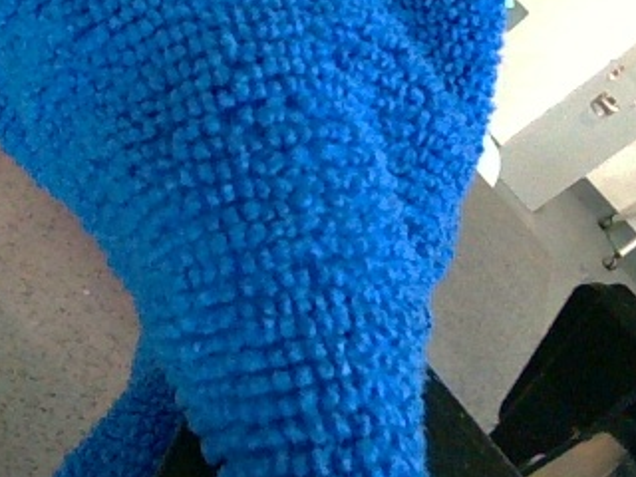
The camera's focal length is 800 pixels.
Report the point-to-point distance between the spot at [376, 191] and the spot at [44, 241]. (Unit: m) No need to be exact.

0.41

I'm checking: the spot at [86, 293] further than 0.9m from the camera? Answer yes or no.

No

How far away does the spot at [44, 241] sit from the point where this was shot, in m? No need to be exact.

0.44

